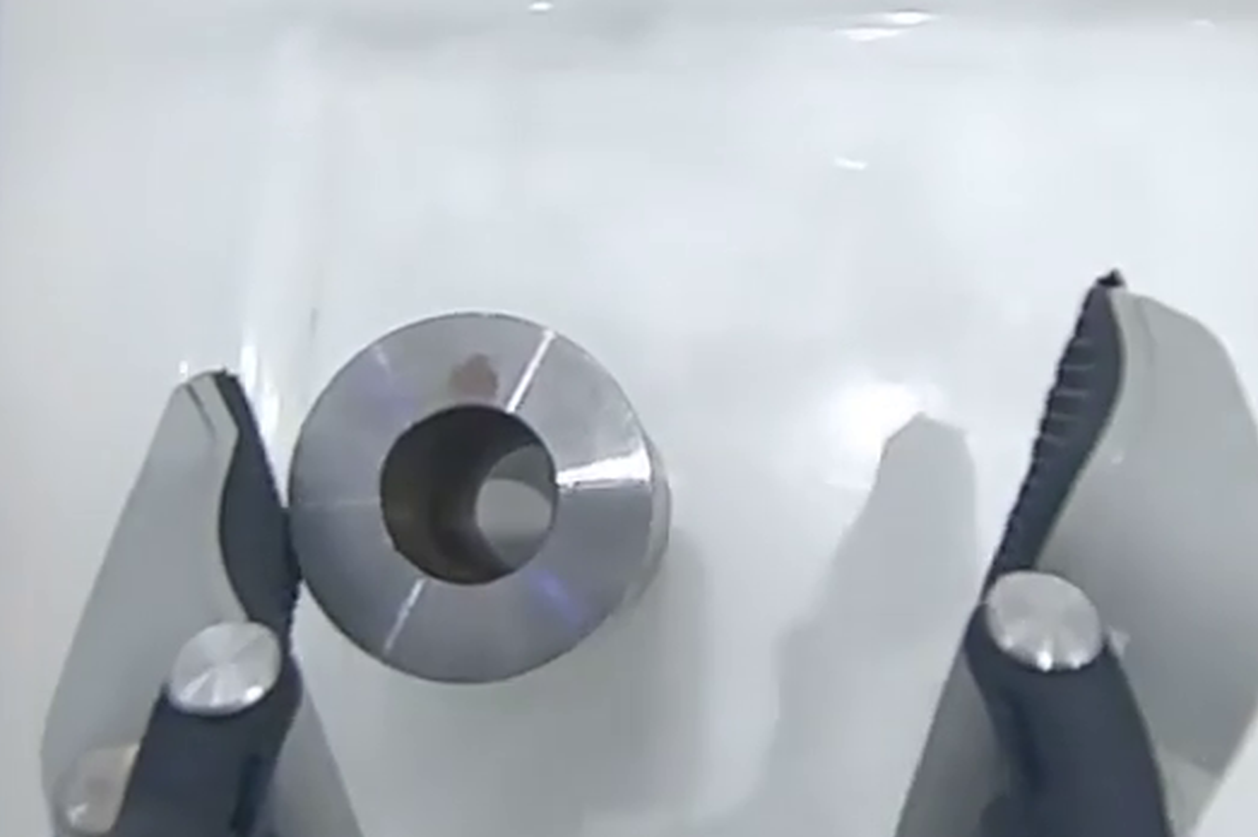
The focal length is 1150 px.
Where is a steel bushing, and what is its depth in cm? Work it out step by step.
Position in the image: (472, 523)
Opposite edges: (328, 612), (612, 382)
Apparent span = sqrt((612 - 328)^2 + (612 - 382)^2) = 365 px
Physical span: about 3.6 cm
Distance = focal length * physical span / apparent span = 1150 * 3.6 / 365 = 11.3 cm
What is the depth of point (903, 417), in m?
0.163
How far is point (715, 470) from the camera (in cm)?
16.4
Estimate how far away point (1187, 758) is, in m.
0.084
